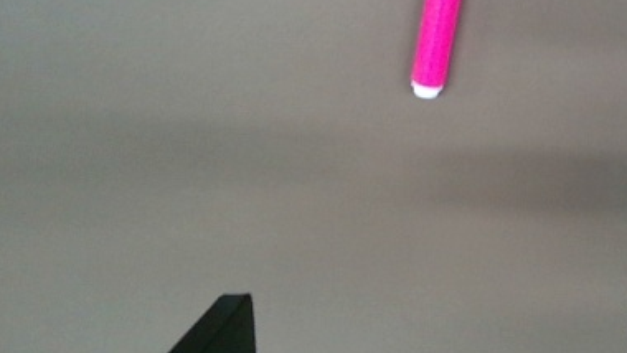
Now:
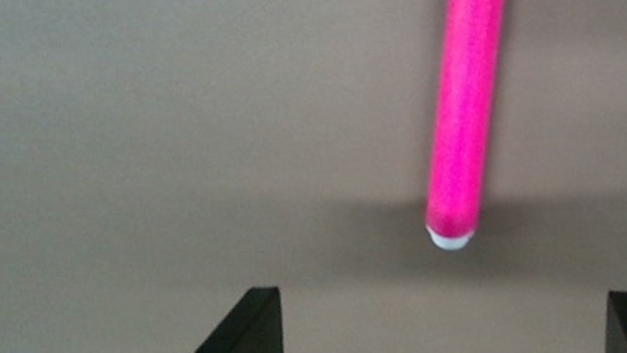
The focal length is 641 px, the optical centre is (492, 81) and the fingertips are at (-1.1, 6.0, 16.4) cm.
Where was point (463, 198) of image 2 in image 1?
[438, 58]
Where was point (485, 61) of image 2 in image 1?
out of view
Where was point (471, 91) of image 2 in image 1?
out of view
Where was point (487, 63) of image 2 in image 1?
out of view
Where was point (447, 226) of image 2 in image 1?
[426, 77]
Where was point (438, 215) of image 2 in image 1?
[421, 67]
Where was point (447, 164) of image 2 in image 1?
[430, 33]
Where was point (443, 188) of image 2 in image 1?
[425, 50]
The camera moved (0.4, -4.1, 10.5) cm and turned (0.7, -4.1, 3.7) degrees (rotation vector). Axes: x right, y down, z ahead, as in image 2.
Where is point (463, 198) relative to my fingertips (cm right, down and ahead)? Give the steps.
Match in image 1: (438, 58)
Lens distortion: small
Without the rotation = (438, 58) rotated by (-0.7, 4.1, -3.7) degrees = (483, 68)
Parallax in y = 68 − 198 = -130 px
Pixels from centre = 68 − 81 = -13 px
Depth = (focal length × move down − pixels from centre × move ahead) ÷ parallax = (641 × (-4.1) − (-13) × 10.5) ÷ (-130) = (-2628.1 − (-136.5)) ÷ (-130) = -2491.6 ÷ (-130) = 19.2 cm
Right of the camera = (x − centre x) × depth ÷ focal length = (463 − 492) × 19.2 ÷ 641 = -0.9 cm
Down from the camera = (y − centre y) × depth ÷ focal length = (198 − 81) × 19.2 ÷ 641 = 3.5 cm
From the fingertips = (right, down, depth) − fingertips = (-0.9, 3.5, 19.2) − (-1.1, 6.0, 16.4) = (0.2, -2.5, 2.8) cm
If I closed now, would that point be between the fingertips? no
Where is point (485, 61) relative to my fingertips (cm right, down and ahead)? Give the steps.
Match in image 1: out of view, so can't triangulate
Depth ≈ 18.6 cm
Right of the camera = (x − centre x) × depth ÷ focal length = (485 − 492) × 18.6 ÷ 641 = -0.2 cm
Down from the camera = (y − centre y) × depth ÷ focal length = (61 − 81) × 18.6 ÷ 641 = -0.6 cm
From the fingertips = (right, down, depth) − fingertips = (-0.2, -0.6, 18.6) − (-1.1, 6.0, 16.4) = (0.9, -6.6, 2.2) cm
If I closed now, would that point be between the fingertips? no
